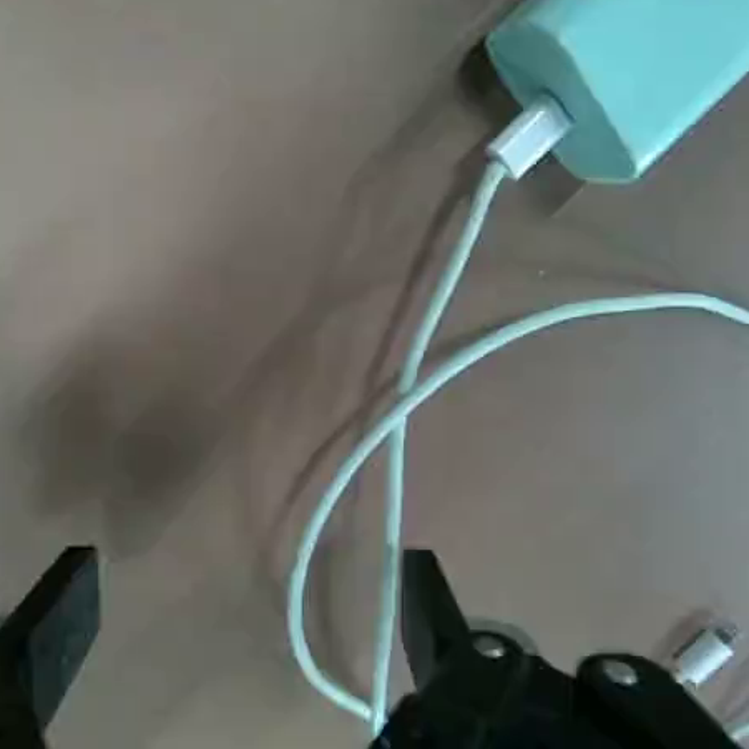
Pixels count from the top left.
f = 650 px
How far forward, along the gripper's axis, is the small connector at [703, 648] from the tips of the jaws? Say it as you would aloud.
six centimetres
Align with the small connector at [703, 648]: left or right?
right
